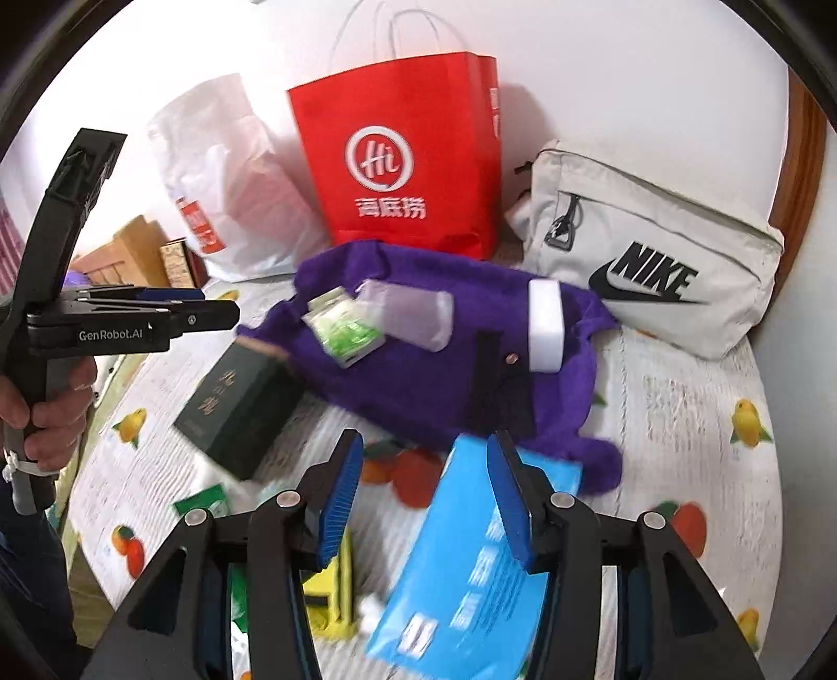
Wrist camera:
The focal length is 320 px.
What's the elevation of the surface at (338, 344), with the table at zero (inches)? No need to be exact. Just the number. 1
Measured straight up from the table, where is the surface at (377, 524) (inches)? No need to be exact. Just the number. 0
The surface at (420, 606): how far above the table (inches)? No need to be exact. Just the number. 2
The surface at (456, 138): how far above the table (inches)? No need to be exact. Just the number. 7
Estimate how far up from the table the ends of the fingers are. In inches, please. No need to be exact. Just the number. 5
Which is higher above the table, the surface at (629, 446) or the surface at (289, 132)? surface at (289, 132)
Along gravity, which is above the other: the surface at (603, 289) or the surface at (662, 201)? surface at (662, 201)
